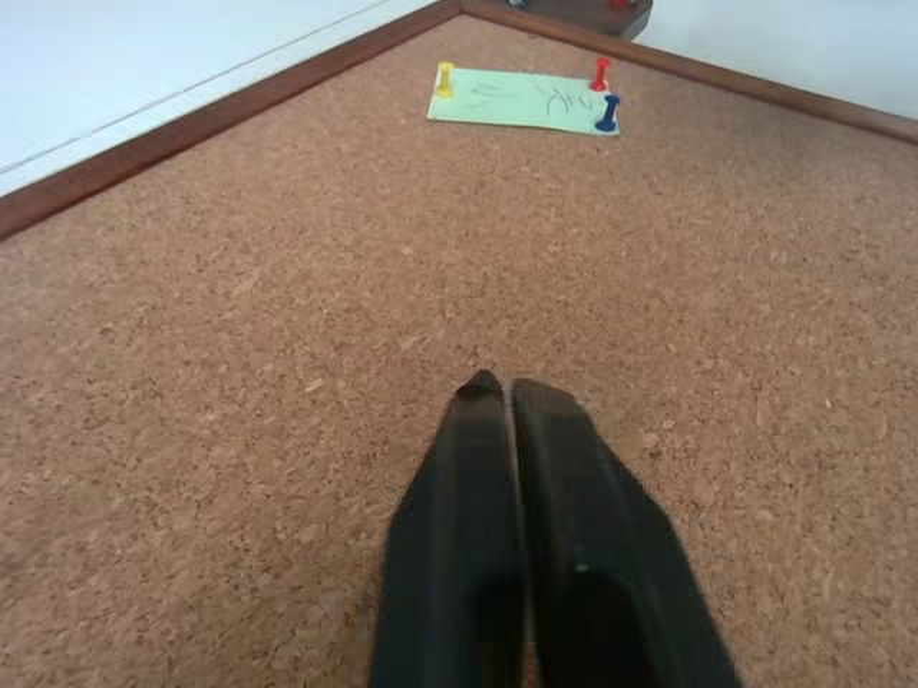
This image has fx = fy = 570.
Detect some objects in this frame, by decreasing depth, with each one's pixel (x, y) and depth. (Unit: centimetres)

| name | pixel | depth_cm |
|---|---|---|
| red push pin | [598, 83] | 24.4 |
| yellow push pin | [443, 89] | 23.7 |
| green paper note | [479, 96] | 23.4 |
| blue push pin | [607, 123] | 22.0 |
| dark brown object | [38, 201] | 17.3 |

